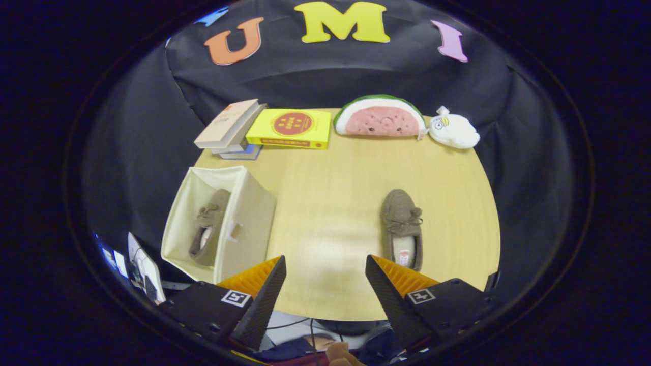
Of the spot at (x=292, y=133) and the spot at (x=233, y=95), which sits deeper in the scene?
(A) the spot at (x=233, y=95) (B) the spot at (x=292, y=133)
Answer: A
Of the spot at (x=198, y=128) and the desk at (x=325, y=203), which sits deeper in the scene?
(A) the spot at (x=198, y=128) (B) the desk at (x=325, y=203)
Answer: A
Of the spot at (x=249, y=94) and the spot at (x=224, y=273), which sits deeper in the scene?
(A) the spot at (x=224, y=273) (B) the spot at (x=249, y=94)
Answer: B
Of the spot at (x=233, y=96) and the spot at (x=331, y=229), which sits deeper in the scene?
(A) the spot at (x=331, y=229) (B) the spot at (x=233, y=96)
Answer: B
